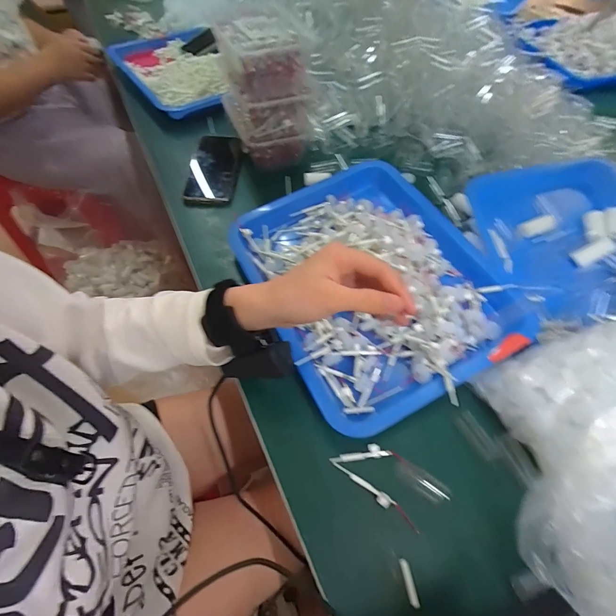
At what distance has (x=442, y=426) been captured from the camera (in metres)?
0.346

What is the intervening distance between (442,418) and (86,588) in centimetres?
32.9

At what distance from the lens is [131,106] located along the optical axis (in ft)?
2.186

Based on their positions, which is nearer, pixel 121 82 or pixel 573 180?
pixel 573 180

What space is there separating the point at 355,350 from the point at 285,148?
0.399 m

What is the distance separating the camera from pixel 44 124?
0.770 m

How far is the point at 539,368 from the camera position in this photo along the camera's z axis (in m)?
0.329

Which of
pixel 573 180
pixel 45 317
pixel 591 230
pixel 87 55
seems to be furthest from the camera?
pixel 87 55

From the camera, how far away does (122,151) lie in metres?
0.835

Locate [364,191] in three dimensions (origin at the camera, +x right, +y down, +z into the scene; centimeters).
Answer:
(8.7, -17.7, 51.0)

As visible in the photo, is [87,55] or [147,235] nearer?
[87,55]

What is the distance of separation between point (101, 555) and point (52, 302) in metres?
0.210

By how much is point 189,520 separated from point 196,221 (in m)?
0.427

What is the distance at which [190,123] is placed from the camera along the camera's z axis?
0.645 meters

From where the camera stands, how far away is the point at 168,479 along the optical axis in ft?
1.432

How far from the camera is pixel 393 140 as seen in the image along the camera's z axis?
0.611 m

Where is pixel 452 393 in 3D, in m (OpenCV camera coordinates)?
(0.140, 0.083, 0.323)

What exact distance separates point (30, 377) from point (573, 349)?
0.470 metres

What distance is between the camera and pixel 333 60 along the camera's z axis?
706 millimetres

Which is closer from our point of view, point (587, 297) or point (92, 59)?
point (587, 297)

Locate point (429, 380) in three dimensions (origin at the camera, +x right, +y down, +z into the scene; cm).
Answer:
(12.6, 7.5, 34.8)

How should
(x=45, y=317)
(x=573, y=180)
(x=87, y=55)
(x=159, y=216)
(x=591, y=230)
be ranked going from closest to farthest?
(x=45, y=317) → (x=591, y=230) → (x=573, y=180) → (x=87, y=55) → (x=159, y=216)

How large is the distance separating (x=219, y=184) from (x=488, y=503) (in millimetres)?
535
